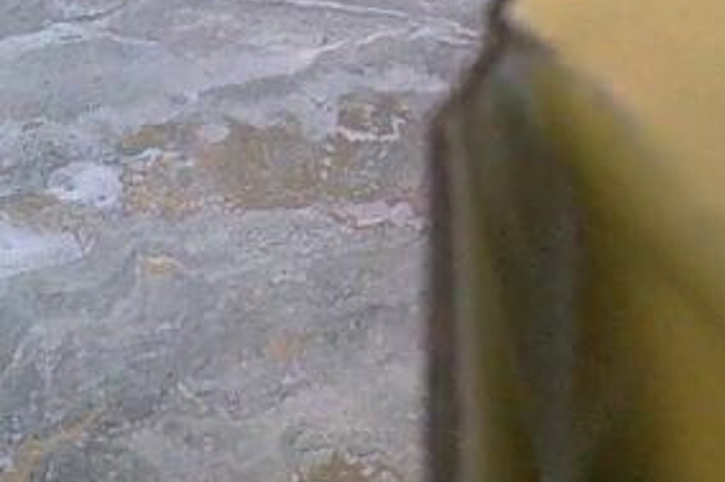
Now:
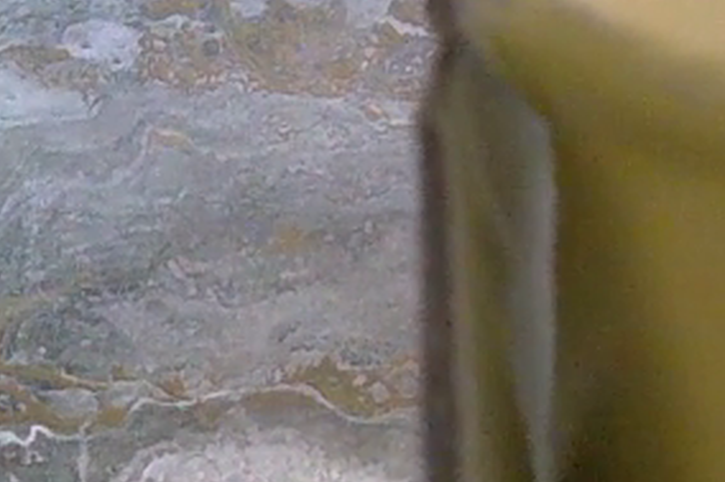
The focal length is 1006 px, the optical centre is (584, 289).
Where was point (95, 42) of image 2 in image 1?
[79, 183]
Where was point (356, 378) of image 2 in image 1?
[364, 469]
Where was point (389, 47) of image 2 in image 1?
[344, 154]
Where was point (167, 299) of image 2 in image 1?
[181, 420]
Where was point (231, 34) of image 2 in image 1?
[201, 160]
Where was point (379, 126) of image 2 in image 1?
[347, 229]
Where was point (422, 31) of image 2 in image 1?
[372, 135]
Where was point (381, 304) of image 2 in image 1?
[376, 395]
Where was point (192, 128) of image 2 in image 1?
[180, 254]
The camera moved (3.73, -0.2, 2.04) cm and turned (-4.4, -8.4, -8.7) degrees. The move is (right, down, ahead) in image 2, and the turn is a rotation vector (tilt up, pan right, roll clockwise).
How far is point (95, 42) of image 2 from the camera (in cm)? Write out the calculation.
Match in image 1: (79, 183)
Lens distortion: small
Without the rotation = (79, 183) rotated by (4.4, 8.4, 8.7) degrees = (272, 51)
Disparity in x = 272 − 95 = 177 px
Pixels from centre = 272 − 584 = -312 px
Depth = (focal length × move right − pixels from centre × move ahead) / disparity = (1006 × 3.73 − (-312) × 2.04) / 177 = (3752.38 − (-636.48)) / 177 = 4388.86 / 177 = 24.8 cm
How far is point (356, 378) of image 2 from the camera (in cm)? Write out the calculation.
Match in image 1: (364, 469)
Lens distortion: small
Without the rotation = (364, 469) rotated by (4.4, 8.4, 8.7) degrees = (498, 364)
Disparity in x = 498 − 356 = 142 px
Pixels from centre = 498 − 584 = -86 px
Depth = (focal length × move right − pixels from centre × move ahead) / disparity = (1006 × 3.73 − (-86) × 2.04) / 142 = (3752.38 − (-175.44)) / 142 = 3927.82 / 142 = 27.7 cm
